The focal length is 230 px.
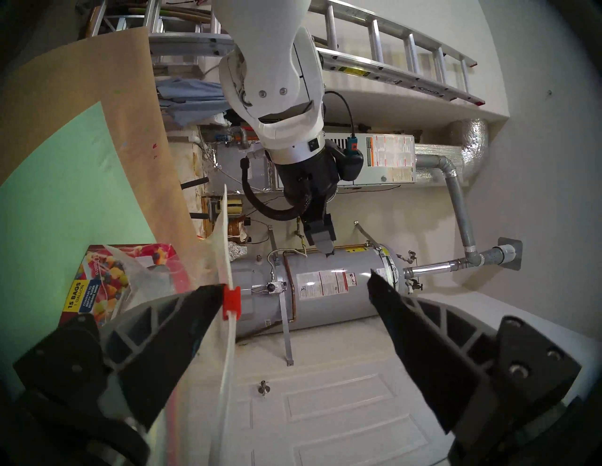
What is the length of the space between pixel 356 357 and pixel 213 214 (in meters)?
1.393

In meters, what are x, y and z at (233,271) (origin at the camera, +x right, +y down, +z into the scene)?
(-0.475, 0.320, 1.650)

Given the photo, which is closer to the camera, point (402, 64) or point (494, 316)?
point (402, 64)

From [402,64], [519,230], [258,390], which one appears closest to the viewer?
[258,390]

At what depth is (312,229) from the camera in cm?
29.5

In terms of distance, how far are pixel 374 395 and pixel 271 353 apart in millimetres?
762

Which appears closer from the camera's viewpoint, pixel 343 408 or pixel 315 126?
pixel 315 126

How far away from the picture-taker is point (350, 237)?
2379mm

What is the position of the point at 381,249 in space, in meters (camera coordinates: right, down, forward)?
(0.726, 0.188, 1.961)

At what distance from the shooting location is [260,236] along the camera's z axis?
6.867 ft

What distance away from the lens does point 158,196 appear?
1.057 feet

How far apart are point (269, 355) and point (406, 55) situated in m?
2.288

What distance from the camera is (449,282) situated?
2.630m

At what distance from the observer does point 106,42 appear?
16.4 centimetres

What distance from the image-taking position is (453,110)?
1708 mm

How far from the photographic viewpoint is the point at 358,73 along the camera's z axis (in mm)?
1221

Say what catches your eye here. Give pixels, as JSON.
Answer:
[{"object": "red slider", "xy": [231, 301]}]

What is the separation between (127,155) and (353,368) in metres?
1.684
